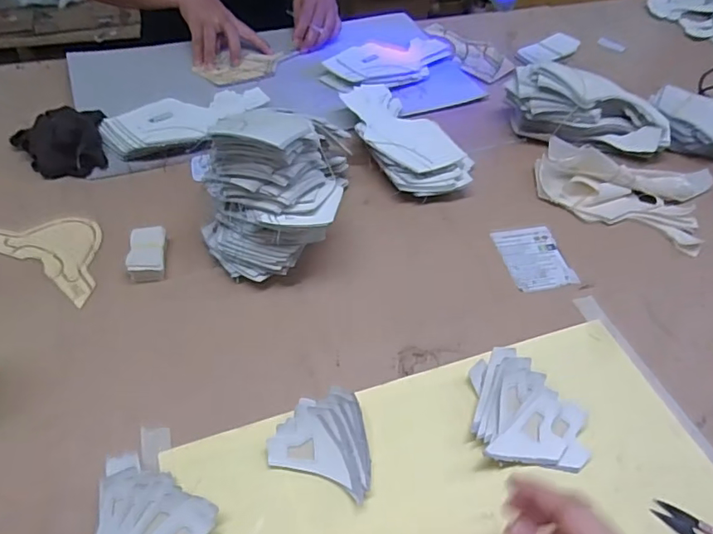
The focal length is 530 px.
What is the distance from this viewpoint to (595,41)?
3.225 ft

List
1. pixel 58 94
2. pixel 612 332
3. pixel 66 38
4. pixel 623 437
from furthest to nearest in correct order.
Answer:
pixel 66 38
pixel 58 94
pixel 612 332
pixel 623 437

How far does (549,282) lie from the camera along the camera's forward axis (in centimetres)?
57.6

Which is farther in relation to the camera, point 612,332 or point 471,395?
point 612,332

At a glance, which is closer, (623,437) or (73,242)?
(623,437)

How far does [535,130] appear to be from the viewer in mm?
708

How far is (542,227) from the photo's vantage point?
2.043 ft

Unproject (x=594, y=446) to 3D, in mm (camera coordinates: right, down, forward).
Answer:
(206, 155, 459)

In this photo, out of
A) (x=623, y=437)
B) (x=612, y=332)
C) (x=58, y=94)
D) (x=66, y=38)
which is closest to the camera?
(x=623, y=437)

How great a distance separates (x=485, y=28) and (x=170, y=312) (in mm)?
747

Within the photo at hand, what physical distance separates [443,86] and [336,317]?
0.45 metres

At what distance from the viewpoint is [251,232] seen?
52.6cm

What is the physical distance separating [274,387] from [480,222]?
31.0 cm

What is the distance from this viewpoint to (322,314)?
53.4cm

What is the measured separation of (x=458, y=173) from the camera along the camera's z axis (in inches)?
25.01

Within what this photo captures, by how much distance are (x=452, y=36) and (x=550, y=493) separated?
789mm

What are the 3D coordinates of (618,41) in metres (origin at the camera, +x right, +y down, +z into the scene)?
(0.487, -0.419, 0.986)

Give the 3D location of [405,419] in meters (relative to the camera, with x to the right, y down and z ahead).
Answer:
(0.043, 0.134, 0.468)

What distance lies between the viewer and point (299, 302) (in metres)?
0.54

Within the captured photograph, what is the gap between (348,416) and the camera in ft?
1.45

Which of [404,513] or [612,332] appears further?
[612,332]

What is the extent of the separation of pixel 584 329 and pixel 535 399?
114mm

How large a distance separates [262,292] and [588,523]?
1.148ft
